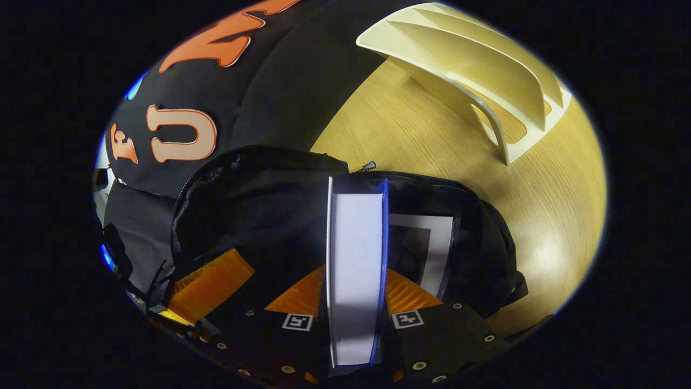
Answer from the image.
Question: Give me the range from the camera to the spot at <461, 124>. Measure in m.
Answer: 0.201 meters from the camera.

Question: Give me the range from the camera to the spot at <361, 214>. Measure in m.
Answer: 0.107 meters from the camera.

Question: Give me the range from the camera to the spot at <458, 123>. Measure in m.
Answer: 0.206 meters from the camera.

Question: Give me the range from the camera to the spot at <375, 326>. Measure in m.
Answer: 0.085 meters from the camera.

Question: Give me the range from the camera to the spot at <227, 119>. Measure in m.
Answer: 0.382 meters from the camera.

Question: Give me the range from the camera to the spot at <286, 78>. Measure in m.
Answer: 0.341 meters from the camera.

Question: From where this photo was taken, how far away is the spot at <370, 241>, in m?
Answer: Estimated at 0.102 meters.

